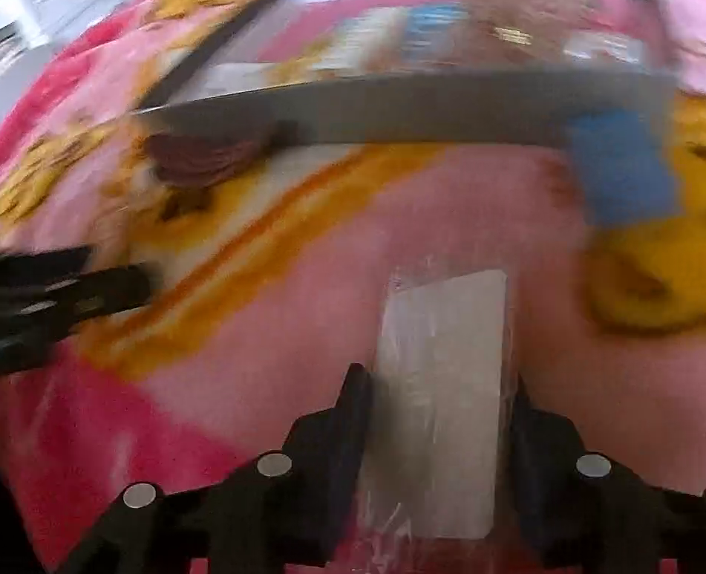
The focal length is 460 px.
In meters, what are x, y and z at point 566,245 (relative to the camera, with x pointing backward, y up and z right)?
(-0.138, 0.013, 0.070)

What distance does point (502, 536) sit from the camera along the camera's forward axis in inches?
3.69

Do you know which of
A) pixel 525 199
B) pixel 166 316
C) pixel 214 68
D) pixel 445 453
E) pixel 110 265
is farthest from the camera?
pixel 214 68

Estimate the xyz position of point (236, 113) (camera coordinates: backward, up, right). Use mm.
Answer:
(-220, 88, -63)

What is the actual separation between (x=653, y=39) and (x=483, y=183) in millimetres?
123

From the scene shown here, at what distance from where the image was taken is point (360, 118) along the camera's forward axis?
19.7cm

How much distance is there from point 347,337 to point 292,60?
19.5 cm

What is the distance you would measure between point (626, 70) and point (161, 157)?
23.9 cm

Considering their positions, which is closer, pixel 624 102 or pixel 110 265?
pixel 624 102

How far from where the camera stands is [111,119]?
0.381 m

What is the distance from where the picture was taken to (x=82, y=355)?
190 millimetres

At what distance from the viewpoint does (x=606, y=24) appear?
206 mm

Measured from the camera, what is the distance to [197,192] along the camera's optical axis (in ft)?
0.756

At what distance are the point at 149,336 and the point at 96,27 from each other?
2.044 ft

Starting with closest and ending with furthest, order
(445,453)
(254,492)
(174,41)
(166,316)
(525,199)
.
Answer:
(254,492)
(445,453)
(525,199)
(166,316)
(174,41)

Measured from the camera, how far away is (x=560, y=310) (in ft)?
0.411

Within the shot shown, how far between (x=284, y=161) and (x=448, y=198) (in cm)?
9.2

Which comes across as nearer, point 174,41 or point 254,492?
point 254,492

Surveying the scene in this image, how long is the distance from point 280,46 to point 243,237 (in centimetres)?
21.5

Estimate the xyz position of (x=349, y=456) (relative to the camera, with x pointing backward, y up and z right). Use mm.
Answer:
(-93, -36, -2)

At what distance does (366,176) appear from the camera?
19.3 centimetres

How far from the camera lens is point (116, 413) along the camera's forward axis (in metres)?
0.164

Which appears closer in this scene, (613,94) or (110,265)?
(613,94)
